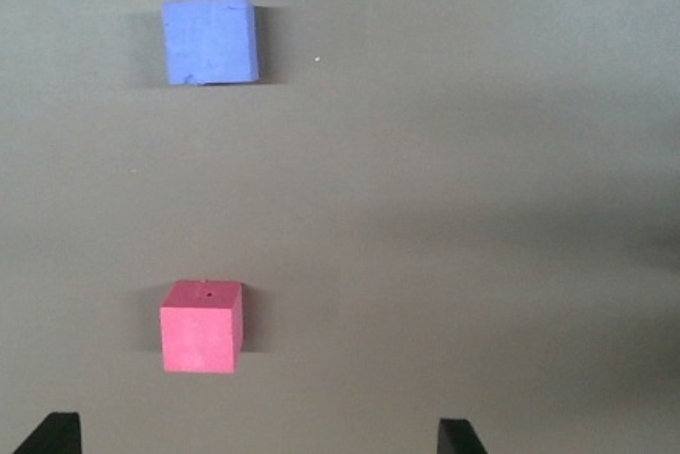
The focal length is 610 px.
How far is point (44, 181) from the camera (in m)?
0.532
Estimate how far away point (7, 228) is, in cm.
54.5
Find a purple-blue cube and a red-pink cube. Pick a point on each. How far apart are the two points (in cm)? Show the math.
Purple-blue cube: at (211, 49), depth ~ 44.0 cm
Red-pink cube: at (201, 311), depth ~ 49.6 cm
Difference across the image ~ 20.0 cm
Depth difference = 49.6 - 44.0 = 5.6 cm
Total distance = sqrt(difference across the image**2 + depth difference**2) = sqrt(20.0**2 + 5.6**2) = 20.8 cm
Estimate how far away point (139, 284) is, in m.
0.554
